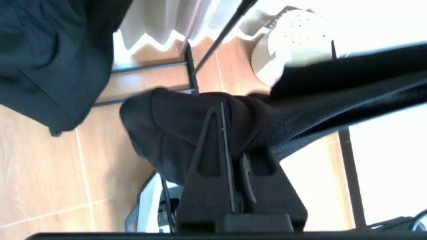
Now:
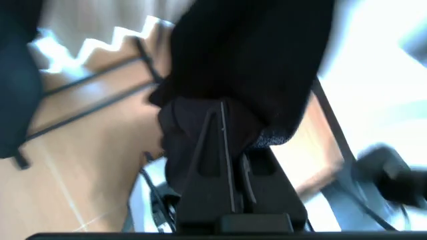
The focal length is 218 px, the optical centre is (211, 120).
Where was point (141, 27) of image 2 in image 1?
[193, 36]
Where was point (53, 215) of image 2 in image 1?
[67, 186]
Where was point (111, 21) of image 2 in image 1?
[171, 24]
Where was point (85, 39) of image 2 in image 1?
[142, 34]
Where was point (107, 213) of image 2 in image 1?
[115, 198]
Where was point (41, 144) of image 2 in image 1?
hidden
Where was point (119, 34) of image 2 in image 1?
[172, 37]
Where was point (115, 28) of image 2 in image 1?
[172, 31]
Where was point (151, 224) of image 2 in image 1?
[154, 223]
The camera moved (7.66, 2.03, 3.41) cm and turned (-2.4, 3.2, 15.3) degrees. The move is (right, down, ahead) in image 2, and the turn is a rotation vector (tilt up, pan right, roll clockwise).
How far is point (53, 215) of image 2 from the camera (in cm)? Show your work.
In image 1: (67, 186)
Lens distortion: small
Without the rotation = (67, 186) rotated by (2.4, -3.2, -15.3) degrees = (74, 216)
Shift in x = 74 - 53 = 21 px
Pixels from centre = 74 - 211 = -137 px
Depth = (focal length · move right - pixels from centre · move ahead) / shift = (218 · 7.66 - (-137) · 3.41) / 21 = (1669.88 - (-467.17)) / 21 = 2137.05 / 21 = 101.8 cm
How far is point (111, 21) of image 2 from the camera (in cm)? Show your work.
In image 1: (171, 24)
Lens distortion: small
Without the rotation = (171, 24) rotated by (2.4, -3.2, -15.3) degrees = (131, 28)
Shift in x = 131 - 111 = 20 px
Pixels from centre = 131 - 211 = -80 px
Depth = (focal length · move right - pixels from centre · move ahead) / shift = (218 · 7.66 - (-80) · 3.41) / 20 = (1669.88 - (-272.8)) / 20 = 1942.68 / 20 = 97.1 cm
